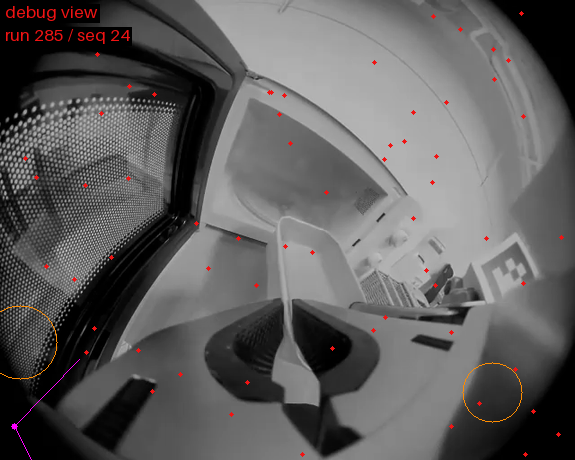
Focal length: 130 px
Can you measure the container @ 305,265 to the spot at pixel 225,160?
189 mm

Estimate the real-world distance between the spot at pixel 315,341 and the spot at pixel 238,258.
193 mm

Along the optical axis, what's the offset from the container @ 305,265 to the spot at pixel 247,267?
46 mm

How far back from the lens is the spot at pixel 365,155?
178 mm

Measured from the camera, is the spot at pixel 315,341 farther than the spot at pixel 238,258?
no

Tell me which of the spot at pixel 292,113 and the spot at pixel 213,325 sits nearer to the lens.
the spot at pixel 213,325

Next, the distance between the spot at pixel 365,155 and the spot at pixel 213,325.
260 mm

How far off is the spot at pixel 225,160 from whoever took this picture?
173 mm

